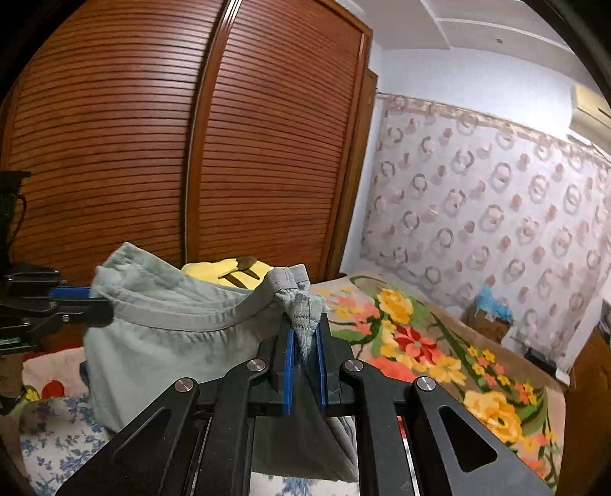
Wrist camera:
Query: In this picture, how far from the camera is the spot at pixel (280,230)?
Result: Approximately 110.5 cm.
Query: Locate a bed and estimate the distance from the camera (cm).
Result: (438,343), 71.4 cm
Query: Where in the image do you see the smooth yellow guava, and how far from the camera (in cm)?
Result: No smooth yellow guava visible.
